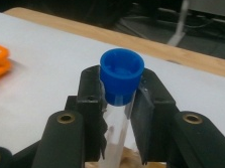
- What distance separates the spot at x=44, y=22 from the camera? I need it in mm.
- 613 mm
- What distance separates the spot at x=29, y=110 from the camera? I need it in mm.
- 337 mm
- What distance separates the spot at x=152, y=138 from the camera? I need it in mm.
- 79 mm
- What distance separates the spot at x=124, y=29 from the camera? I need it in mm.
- 1884 mm
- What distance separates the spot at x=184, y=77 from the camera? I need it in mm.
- 415 mm
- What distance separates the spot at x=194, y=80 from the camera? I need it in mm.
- 412 mm
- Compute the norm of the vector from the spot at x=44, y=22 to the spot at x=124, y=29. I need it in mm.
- 1337 mm
